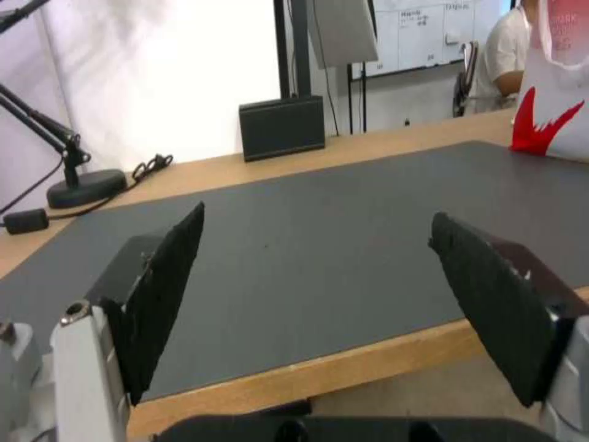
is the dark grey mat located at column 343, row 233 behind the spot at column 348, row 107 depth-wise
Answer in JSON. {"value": false}
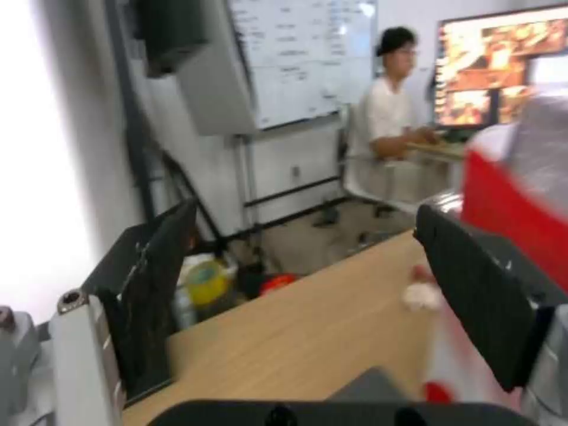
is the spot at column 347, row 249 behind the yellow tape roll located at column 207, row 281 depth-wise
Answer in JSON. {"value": true}
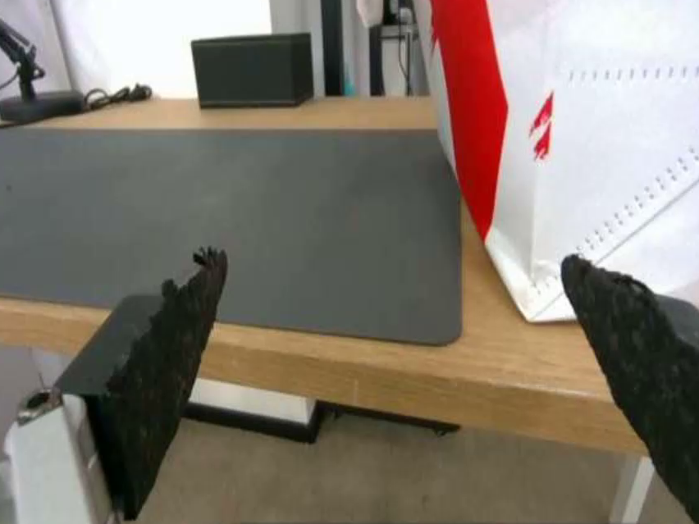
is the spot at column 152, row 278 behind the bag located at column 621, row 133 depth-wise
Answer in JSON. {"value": true}
